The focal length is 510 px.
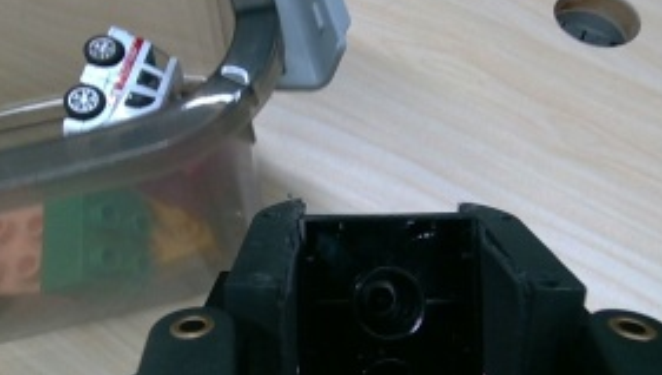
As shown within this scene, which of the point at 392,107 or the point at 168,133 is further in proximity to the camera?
the point at 392,107

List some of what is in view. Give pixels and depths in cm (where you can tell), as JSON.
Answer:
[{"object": "black brick", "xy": [389, 340], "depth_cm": 8.7}, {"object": "green brick", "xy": [97, 237]}, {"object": "white toy car", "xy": [116, 79], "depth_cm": 22.7}, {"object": "clear plastic bin", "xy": [76, 149]}]

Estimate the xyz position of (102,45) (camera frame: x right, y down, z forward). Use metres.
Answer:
(-0.102, -0.063, 0.231)

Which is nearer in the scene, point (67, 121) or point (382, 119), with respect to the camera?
point (67, 121)

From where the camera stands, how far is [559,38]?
11.65 inches

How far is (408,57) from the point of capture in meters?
0.291

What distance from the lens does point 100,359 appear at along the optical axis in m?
0.211

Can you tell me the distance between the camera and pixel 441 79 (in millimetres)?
282

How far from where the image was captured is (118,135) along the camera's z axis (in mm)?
106

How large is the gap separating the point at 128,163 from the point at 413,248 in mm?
60

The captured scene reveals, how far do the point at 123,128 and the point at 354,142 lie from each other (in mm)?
166

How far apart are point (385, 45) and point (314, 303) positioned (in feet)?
0.764

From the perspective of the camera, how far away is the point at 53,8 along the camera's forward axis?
318 millimetres

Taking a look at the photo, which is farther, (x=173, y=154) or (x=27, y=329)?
(x=27, y=329)

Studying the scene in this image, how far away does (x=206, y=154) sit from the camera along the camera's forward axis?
0.112 metres

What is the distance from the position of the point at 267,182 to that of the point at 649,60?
0.223 m

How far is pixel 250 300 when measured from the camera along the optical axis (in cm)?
7.2

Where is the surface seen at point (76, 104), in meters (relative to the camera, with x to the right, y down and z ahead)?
(-0.107, -0.034, 0.217)
